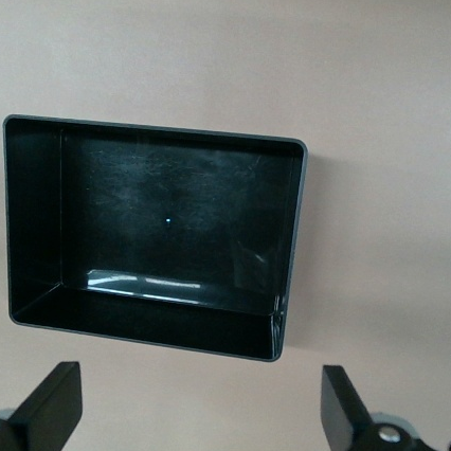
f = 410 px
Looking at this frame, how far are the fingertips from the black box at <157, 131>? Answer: 0.354 m away.
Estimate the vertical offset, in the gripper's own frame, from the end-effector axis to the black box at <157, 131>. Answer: You'd move 0.131 m up.
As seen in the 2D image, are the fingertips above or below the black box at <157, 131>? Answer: In the 2D image, the fingertips are below the black box at <157, 131>.
